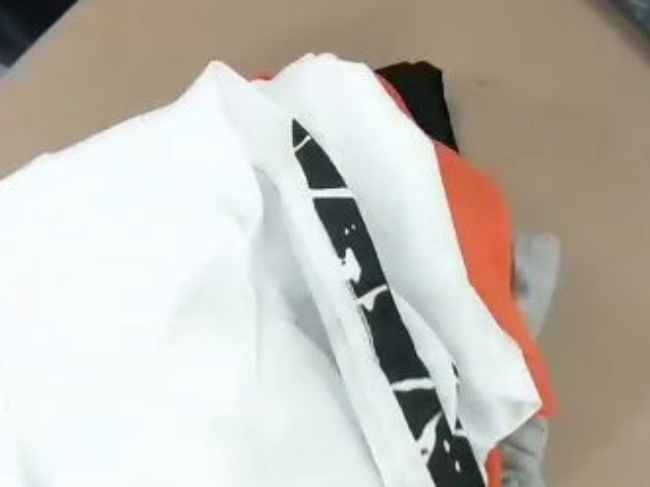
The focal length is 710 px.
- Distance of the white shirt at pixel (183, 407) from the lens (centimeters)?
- 19.7 cm.
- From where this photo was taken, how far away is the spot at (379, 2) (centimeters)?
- 37.7 cm.
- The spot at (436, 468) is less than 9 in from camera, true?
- Yes.
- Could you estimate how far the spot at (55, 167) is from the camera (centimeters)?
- 25.8 cm.
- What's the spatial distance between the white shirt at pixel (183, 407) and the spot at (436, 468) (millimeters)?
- 75 mm.
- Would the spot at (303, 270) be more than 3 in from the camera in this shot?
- Yes.
